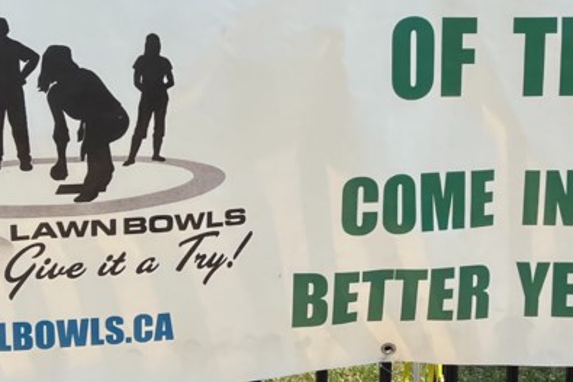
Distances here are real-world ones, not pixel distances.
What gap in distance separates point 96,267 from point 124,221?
0.37ft

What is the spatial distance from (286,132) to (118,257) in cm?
42

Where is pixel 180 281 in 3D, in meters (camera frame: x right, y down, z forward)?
(-0.21, 0.18, 2.13)

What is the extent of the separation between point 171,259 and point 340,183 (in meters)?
0.38

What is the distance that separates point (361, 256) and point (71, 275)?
59 centimetres

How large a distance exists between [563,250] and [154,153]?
907 mm

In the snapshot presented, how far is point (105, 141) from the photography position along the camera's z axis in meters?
2.02

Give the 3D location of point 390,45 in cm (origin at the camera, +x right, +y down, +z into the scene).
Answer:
(21, -29, 205)

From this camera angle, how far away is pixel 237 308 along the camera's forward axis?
7.10ft

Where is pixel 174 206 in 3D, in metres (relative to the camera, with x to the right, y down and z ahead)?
(-0.22, 0.03, 2.08)

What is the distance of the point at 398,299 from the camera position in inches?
87.0

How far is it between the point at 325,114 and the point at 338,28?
0.18 metres

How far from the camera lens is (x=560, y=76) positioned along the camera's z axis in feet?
6.94

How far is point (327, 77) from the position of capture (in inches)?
81.0

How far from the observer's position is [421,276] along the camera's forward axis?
2.20 meters

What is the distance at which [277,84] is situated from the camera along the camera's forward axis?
80.9 inches

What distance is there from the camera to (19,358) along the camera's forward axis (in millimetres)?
2155

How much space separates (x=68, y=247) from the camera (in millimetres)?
2077
